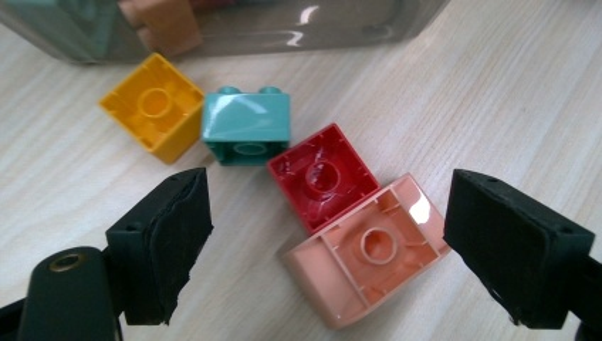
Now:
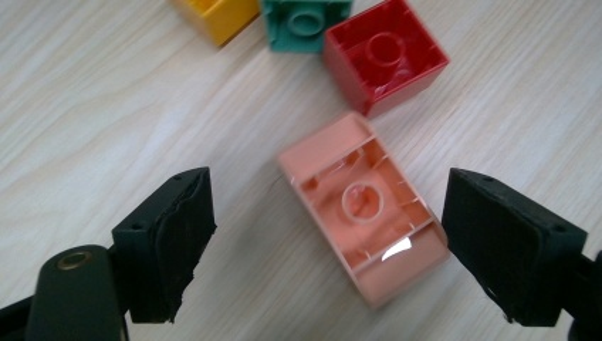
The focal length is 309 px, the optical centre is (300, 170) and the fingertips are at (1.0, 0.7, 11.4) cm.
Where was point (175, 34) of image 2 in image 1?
[127, 150]
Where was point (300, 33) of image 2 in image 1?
[245, 153]
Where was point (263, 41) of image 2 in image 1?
[213, 155]
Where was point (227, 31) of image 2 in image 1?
[176, 152]
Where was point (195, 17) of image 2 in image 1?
[142, 146]
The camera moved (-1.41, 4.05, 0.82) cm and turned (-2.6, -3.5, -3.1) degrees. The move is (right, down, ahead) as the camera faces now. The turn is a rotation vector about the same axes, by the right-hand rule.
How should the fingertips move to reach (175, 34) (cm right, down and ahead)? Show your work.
Same point in image 1: (127, 150)
Lens distortion: small
With the camera's turn undone = (127, 150) rotated by (2.6, 3.5, 3.1) degrees = (152, 128)
Shift in y = 128 - 34 = 94 px
Pixels from centre = 128 - 170 = -42 px
Depth = (focal length × move down - pixels from centre × move ahead) / shift = (309 × 4.05 - (-42) × 0.82) / 94 = (1251.45 - (-34.44)) / 94 = 1285.89 / 94 = 13.7 cm
Right of the camera = (x - centre x) × depth / focal length = (175 - 300) × 13.7 / 309 = -5.5 cm
Down from the camera = (y - centre y) × depth / focal length = (34 - 170) × 13.7 / 309 = -6.0 cm
From the fingertips = (right, down, depth) - fingertips = (-5.5, -6.0, 13.7) - (1.0, 0.7, 11.4) = (-6.5, -6.7, 2.3) cm
Would closing now pinch that exact spot? no
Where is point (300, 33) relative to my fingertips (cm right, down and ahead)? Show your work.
Same point in image 1: (245, 153)
Lens distortion: small
With the camera's turn undone = (245, 153) rotated by (2.6, 3.5, 3.1) degrees = (265, 137)
Shift in y = 137 - 33 = 104 px
Pixels from centre = 137 - 170 = -33 px
Depth = (focal length × move down - pixels from centre × move ahead) / shift = (309 × 4.05 - (-33) × 0.82) / 104 = (1251.45 - (-27.06)) / 104 = 1278.51 / 104 = 12.3 cm
Right of the camera = (x - centre x) × depth / focal length = (300 - 300) × 12.3 / 309 = 0.0 cm
Down from the camera = (y - centre y) × depth / focal length = (33 - 170) × 12.3 / 309 = -5.5 cm
From the fingertips = (right, down, depth) - fingertips = (0.0, -5.5, 12.3) - (1.0, 0.7, 11.4) = (-1.0, -6.2, 0.9) cm
Would closing now pinch that exact spot? no
